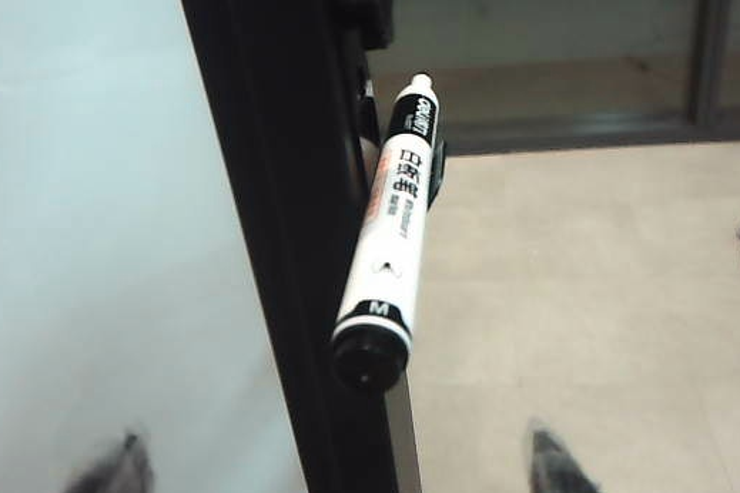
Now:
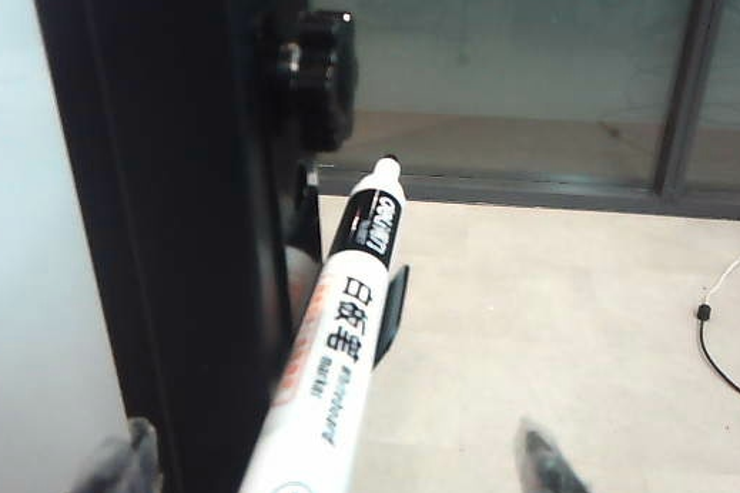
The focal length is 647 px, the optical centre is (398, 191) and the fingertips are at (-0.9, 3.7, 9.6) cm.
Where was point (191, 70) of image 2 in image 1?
out of view
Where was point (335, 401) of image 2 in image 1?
[405, 217]
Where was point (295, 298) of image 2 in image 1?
[367, 167]
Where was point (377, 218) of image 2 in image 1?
[418, 112]
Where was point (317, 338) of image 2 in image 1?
[386, 185]
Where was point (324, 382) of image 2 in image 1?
[395, 207]
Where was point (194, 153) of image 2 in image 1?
[293, 58]
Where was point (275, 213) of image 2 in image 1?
[349, 101]
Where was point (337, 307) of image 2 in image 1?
[397, 167]
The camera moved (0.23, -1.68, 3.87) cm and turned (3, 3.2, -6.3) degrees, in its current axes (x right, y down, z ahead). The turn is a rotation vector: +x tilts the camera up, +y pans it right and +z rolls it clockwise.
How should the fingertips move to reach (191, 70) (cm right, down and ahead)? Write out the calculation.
In image 1: out of view, so can't triangulate
Depth by eye ≈ 8.5 cm
Right of the camera = (x − centre x) × depth / focal length = (191 − 398) × 8.5 / 647 = -2.7 cm
Down from the camera = (y − centre y) × depth / focal length = (70 − 191) × 8.5 / 647 = -1.6 cm
Offset = (right, down, depth) − fingertips = (-2.7, -1.6, 8.5) − (-0.9, 3.7, 9.6) = (-1.8, -5.3, -1.1) cm
Between the fingers? no
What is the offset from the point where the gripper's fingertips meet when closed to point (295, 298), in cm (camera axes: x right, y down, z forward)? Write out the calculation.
In image 1: (367, 167)
Lens distortion: small
Without the rotation = (367, 167) rotated by (-3, -3.2, 6.3) degrees = (332, 196)
Disparity in y = 196 − 298 = -102 px
Pixels from centre = 196 − 191 = 5 px
Depth = (focal length × move down − pixels from centre × move ahead) / disparity = (647 × (-1.68) − 5 × 3.87) / (-102) = (-1086.96 − 19.35) / (-102) = -1106.31 / (-102) = 10.8 cm
Right of the camera = (x − centre x) × depth / focal length = (295 − 398) × 10.8 / 647 = -1.7 cm
Down from the camera = (y − centre y) × depth / focal length = (298 − 191) × 10.8 / 647 = 1.8 cm
Offset = (right, down, depth) − fingertips = (-1.7, 1.8, 10.8) − (-0.9, 3.7, 9.6) = (-0.8, -1.9, 1.2) cm
Between the fingers? no
